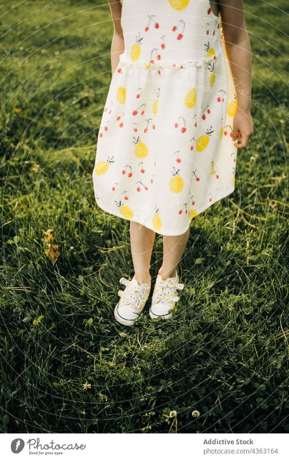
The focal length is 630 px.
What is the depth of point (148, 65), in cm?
162.6
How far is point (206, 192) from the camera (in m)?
1.779
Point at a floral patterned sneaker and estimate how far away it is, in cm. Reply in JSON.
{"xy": [131, 301], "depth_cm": 191.7}
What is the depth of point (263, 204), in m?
2.312
